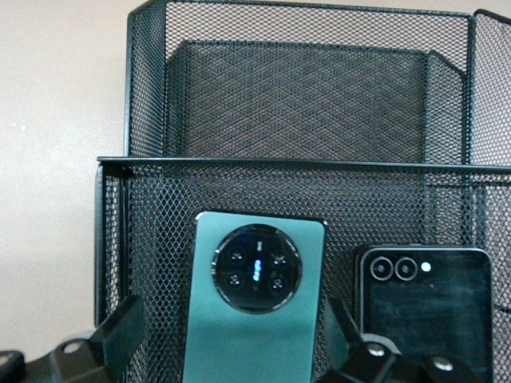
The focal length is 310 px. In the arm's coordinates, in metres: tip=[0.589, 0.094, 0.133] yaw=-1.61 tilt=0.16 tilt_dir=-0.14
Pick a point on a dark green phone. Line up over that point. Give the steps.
Dark green phone: at (254, 306)
Where the gripper would land: (237, 305)
Offset right in the picture ≈ 0.009 m
Offset up in the picture ≈ -0.002 m
Picture right, in the arm's axes = (cos(yaw), sin(yaw)) = (cos(-1.61), sin(-1.61)) = (-0.039, -0.999)
Picture up, in the arm's axes = (-sin(yaw), cos(yaw)) = (0.999, -0.039)
Move = offset right * picture right + offset up * picture up = 0.009 * (-0.039, -0.999) + (-0.002) * (0.999, -0.039) = (-0.002, -0.009) m
New position = tip + move = (0.589, 0.094) + (-0.002, -0.009) = (0.587, 0.085) m
Length of the move = sqrt((-0.002)^2 + (-0.009)^2) = 0.009 m
Lined up before moving (within 0.02 m)? 0.009 < 0.02, so yes
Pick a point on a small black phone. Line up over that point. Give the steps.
Small black phone: at (423, 312)
Where the gripper would land: (237, 305)
Offset right in the picture ≈ 0.100 m
Offset up in the picture ≈ -0.006 m
Picture right, in the arm's axes = (cos(yaw), sin(yaw)) = (cos(-1.61), sin(-1.61)) = (-0.039, -0.999)
Picture up, in the arm's axes = (-sin(yaw), cos(yaw)) = (0.999, -0.039)
Move = offset right * picture right + offset up * picture up = 0.100 * (-0.039, -0.999) + (-0.006) * (0.999, -0.039) = (-0.010, -0.100) m
New position = tip + move = (0.589, 0.094) + (-0.010, -0.100) = (0.579, -0.006) m
Length of the move = sqrt((-0.010)^2 + (-0.100)^2) = 0.100 m
Lined up before moving (within 0.02 m)? 0.100 >= 0.02, so no
